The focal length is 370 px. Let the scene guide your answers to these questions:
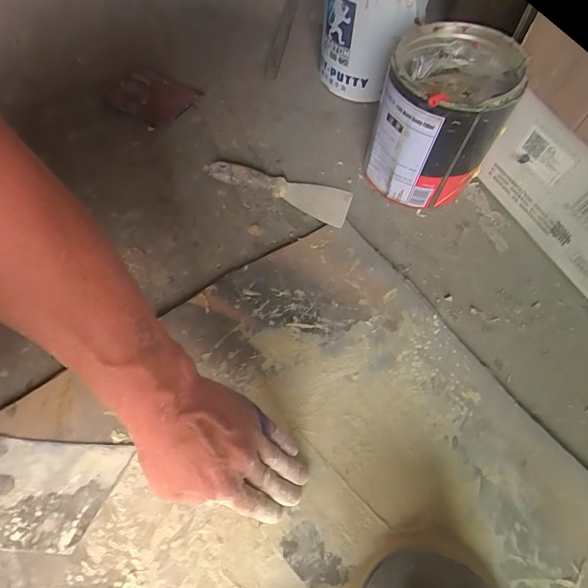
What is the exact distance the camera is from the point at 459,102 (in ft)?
1.227

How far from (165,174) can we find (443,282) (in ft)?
1.356

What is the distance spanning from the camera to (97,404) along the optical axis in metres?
0.368

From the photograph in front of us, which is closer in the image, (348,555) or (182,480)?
(182,480)

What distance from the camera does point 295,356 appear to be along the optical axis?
400 millimetres

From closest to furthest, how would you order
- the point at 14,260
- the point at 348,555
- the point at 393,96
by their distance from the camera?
the point at 14,260 < the point at 348,555 < the point at 393,96

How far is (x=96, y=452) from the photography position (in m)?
0.345

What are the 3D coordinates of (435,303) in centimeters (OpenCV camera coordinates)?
(17.1, 1.1, 44.3)

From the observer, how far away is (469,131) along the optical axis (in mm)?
404

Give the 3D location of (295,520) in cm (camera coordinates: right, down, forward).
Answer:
(0.2, 20.2, 32.7)

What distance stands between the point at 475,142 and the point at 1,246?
45.1cm

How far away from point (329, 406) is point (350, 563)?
13.1 centimetres

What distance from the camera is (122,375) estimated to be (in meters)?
0.237

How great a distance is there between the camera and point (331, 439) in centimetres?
35.9

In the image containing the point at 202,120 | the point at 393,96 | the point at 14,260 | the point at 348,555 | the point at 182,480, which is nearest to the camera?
the point at 14,260

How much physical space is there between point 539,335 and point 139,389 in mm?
435

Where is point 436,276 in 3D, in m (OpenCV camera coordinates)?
(0.180, -0.022, 0.463)

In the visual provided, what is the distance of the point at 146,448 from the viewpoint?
0.261 m

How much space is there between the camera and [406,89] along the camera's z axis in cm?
40.0

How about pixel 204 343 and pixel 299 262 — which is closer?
pixel 204 343

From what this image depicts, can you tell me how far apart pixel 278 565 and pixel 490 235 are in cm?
45.6

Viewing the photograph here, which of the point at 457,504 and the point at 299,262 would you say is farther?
the point at 299,262

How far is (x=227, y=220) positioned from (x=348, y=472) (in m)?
0.334
